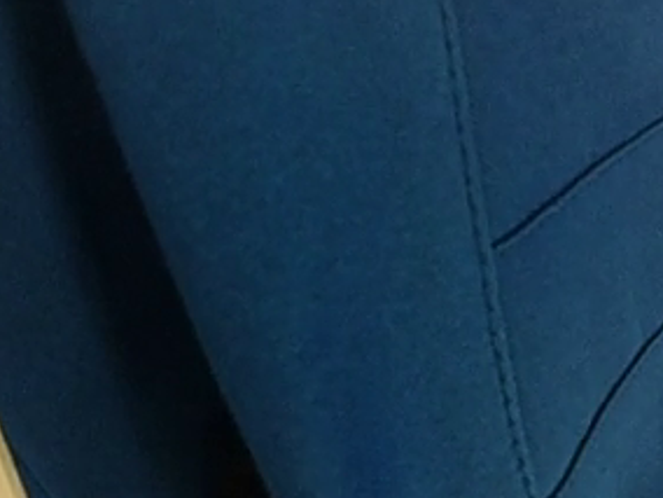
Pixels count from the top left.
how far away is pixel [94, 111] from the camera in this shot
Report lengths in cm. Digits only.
10.2
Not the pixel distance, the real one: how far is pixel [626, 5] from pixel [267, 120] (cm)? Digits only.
8.3
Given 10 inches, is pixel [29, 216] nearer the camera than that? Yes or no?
Yes.
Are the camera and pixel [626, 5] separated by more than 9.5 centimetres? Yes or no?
Yes.
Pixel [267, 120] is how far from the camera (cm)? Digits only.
11.0
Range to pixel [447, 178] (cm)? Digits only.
12.9
